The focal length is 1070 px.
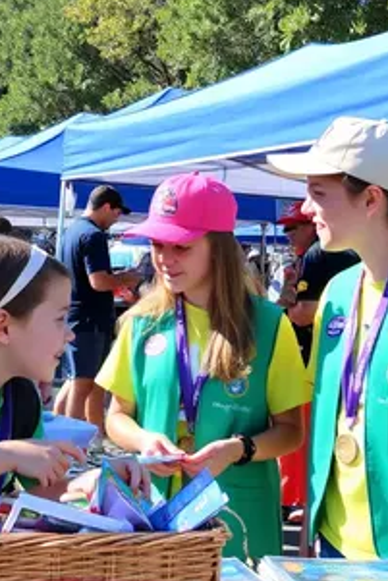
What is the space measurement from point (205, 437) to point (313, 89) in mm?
3247

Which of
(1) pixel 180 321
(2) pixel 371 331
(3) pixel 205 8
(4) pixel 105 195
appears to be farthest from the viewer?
(3) pixel 205 8

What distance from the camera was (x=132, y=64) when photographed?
2943cm

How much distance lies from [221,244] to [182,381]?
0.35 m

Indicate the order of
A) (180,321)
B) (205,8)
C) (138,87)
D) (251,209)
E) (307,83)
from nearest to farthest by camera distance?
(180,321), (307,83), (251,209), (205,8), (138,87)

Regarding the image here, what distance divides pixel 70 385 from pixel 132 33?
21.2 m

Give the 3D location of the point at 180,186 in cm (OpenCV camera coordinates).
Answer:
(-3, -26, 263)

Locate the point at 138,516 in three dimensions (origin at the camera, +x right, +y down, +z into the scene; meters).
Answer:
(-0.08, 0.32, 1.56)

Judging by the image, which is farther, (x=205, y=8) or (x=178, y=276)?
(x=205, y=8)

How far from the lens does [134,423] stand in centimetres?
269

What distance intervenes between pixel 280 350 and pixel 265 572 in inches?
28.6

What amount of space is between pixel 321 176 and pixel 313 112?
126 inches

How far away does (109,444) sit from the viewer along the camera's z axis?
9.98 ft

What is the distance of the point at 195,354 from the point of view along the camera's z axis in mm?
2604

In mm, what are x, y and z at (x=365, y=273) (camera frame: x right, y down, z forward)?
(381, -39, 2372)

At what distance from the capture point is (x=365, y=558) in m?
2.23

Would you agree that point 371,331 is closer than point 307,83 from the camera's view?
Yes

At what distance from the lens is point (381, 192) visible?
7.47 feet

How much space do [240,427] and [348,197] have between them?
64 centimetres

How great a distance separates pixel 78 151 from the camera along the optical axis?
763 cm

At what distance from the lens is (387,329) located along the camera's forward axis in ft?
7.27

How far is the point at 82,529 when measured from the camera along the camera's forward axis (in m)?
1.50

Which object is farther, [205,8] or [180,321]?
[205,8]
